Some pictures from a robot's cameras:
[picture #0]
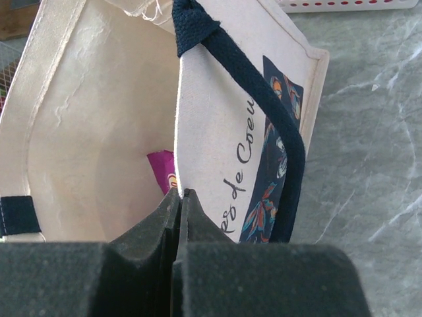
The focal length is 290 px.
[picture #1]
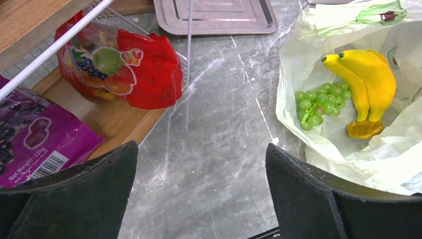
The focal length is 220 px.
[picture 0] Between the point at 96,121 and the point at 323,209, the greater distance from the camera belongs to the point at 323,209.
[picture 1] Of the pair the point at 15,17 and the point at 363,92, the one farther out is the point at 363,92.
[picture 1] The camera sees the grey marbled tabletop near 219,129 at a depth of 37.1 cm.
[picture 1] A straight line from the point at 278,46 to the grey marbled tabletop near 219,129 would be 23.1 cm long.
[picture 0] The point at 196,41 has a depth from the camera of 13.9 cm.
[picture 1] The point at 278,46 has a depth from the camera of 45.5 cm.
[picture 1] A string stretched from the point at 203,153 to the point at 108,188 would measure 25.2 cm.
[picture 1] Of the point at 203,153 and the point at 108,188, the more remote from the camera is the point at 203,153.
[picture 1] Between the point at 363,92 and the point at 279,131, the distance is 16.8 cm.
